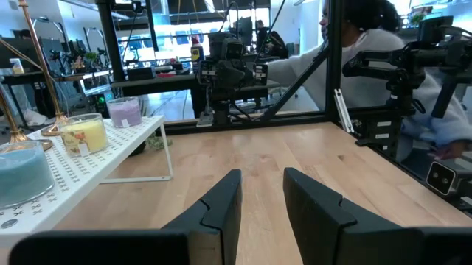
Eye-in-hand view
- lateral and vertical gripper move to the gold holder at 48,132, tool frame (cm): left 33 and down 8
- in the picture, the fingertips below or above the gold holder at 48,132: below
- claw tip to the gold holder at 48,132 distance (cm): 43
